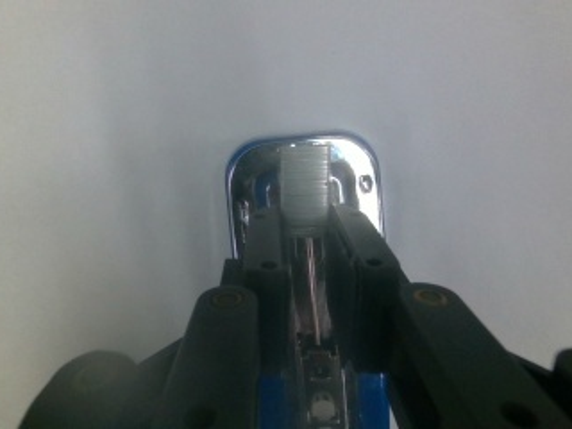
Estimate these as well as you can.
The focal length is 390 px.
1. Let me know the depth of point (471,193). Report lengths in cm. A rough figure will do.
Around 15cm.
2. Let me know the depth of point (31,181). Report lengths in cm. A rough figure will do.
Around 15cm.
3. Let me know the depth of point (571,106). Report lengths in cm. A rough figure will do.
Around 15cm.
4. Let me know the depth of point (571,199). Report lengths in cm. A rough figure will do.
Around 15cm.
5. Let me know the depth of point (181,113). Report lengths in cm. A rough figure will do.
Around 15cm.
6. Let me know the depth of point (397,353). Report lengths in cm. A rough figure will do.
Around 7cm.
